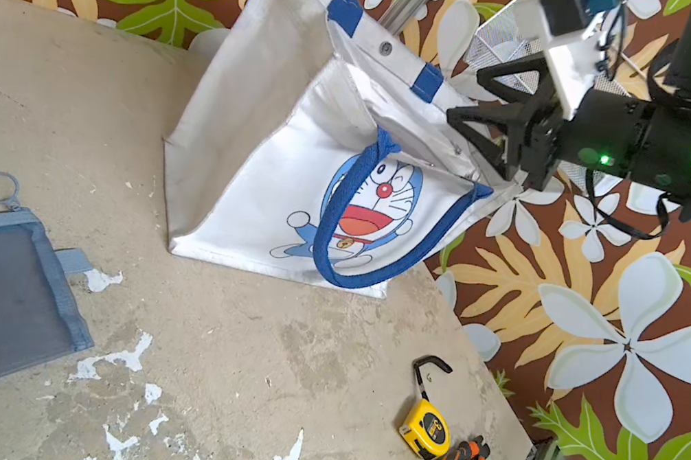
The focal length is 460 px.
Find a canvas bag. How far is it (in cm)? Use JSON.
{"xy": [315, 144], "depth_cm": 39.6}
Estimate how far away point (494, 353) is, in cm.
82.0
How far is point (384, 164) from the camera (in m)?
0.448
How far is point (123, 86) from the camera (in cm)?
52.1
